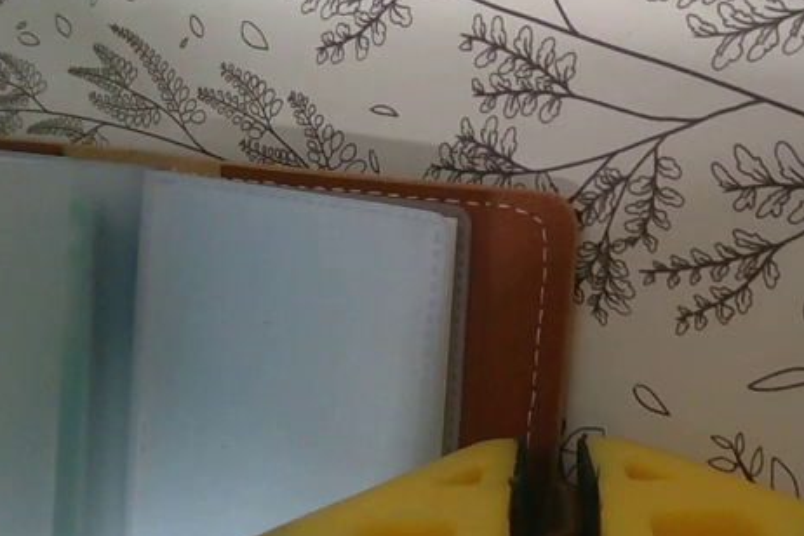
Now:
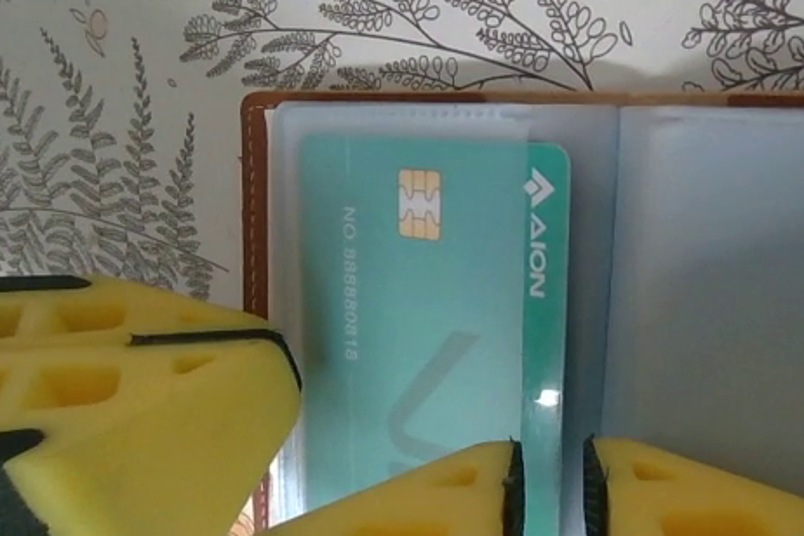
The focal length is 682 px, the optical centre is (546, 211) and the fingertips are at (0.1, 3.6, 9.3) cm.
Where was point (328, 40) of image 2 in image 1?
[96, 130]
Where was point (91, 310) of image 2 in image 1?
out of view
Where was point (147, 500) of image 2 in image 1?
out of view
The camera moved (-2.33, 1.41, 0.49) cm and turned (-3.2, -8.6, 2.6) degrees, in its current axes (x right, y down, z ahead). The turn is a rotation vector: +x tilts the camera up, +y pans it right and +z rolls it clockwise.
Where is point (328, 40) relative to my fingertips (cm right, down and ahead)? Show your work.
Match in image 1: (96, 130)
Lens distortion: small
Without the rotation = (96, 130) rotated by (3.2, 8.6, -2.6) degrees = (224, 116)
Disparity in x = 224 - 328 = -104 px
Pixels from centre = 224 - 546 = -322 px
Depth = (focal length · move right - pixels from centre · move ahead) / disparity = (682 · (-2.33) - (-322) · 0.49) / (-104) = (-1589.06 - (-157.78)) / (-104) = -1431.28 / (-104) = 13.8 cm
Right of the camera = (x - centre x) · depth / focal length = (328 - 546) · 13.8 / 682 = -4.4 cm
Down from the camera = (y - centre y) · depth / focal length = (40 - 211) · 13.8 / 682 = -3.5 cm
From the fingertips = (right, down, depth) - fingertips = (-4.4, -3.5, 13.8) - (0.1, 3.6, 9.3) = (-4.5, -7.1, 4.5) cm
Is that point where the fingertips would close? no
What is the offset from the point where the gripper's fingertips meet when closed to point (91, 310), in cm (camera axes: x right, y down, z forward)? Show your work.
Match in image 1: out of view, so can't triangulate
Estimated depth ≈ 11.2 cm
Right of the camera = (x - centre x) · depth / focal length = (91 - 546) · 11.2 / 682 = -7.5 cm
Down from the camera = (y - centre y) · depth / focal length = (310 - 211) · 11.2 / 682 = 1.6 cm
From the fingertips = (right, down, depth) - fingertips = (-7.5, 1.6, 11.2) - (0.1, 3.6, 9.3) = (-7.6, -2.0, 1.9) cm
Is that point where the fingertips would close? no
